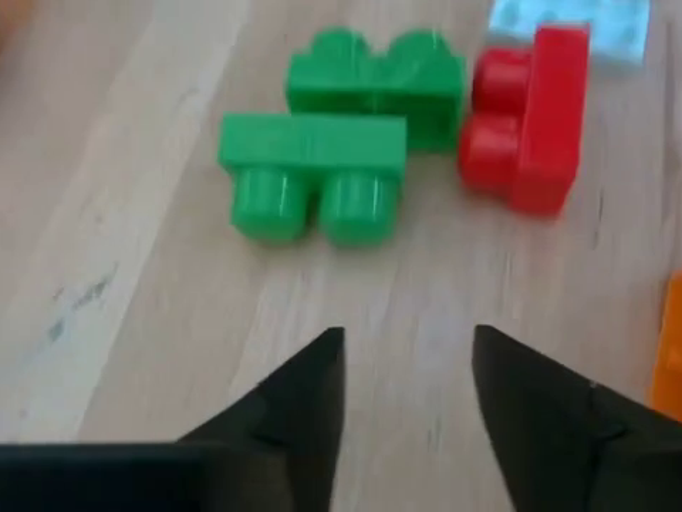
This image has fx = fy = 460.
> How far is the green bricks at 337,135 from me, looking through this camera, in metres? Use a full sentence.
In camera coordinates, the green bricks at 337,135 has a depth of 0.153 metres.
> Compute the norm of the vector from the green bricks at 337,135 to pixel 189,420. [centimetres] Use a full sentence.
From the green bricks at 337,135 to pixel 189,420 it is 10.7 centimetres.
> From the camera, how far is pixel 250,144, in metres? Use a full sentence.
The depth of pixel 250,144 is 0.155 metres.
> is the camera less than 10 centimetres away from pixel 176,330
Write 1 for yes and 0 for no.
0
